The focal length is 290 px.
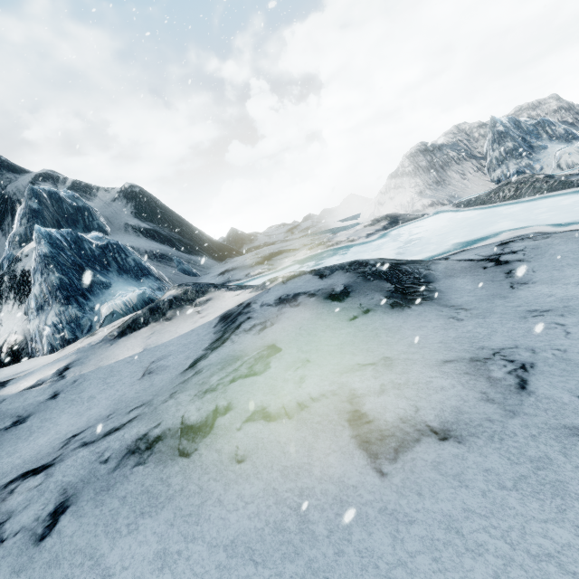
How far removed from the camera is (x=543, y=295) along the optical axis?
418 centimetres

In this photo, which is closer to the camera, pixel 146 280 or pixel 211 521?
pixel 211 521

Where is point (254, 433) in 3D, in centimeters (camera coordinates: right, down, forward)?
(-37, 153, 307)

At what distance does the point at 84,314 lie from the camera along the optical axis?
42.8 ft

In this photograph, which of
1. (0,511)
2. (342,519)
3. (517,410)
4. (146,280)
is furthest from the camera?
(146,280)

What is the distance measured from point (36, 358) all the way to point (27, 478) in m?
10.8

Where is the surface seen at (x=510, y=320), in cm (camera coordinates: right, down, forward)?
(280, 40, 366)

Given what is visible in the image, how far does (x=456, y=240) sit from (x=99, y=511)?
39.0 ft

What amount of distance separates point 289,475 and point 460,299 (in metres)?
4.03

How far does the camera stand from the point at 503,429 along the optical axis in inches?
87.7

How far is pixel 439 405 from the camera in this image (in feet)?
8.58

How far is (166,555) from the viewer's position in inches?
86.5

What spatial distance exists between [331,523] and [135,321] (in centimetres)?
922

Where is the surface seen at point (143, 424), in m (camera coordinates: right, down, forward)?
(-1.90, 1.75, 3.76)

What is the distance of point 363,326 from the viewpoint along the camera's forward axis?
470 centimetres

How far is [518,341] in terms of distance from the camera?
3.18 meters

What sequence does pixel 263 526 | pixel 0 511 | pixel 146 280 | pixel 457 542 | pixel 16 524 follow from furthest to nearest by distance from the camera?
pixel 146 280, pixel 0 511, pixel 16 524, pixel 263 526, pixel 457 542

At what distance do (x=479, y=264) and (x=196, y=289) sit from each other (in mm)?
8509

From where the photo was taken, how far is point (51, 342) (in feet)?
38.7

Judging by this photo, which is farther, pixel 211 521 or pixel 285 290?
pixel 285 290

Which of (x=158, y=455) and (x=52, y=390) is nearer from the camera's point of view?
(x=158, y=455)

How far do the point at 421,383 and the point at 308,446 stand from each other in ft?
4.26

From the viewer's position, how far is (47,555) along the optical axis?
246 cm
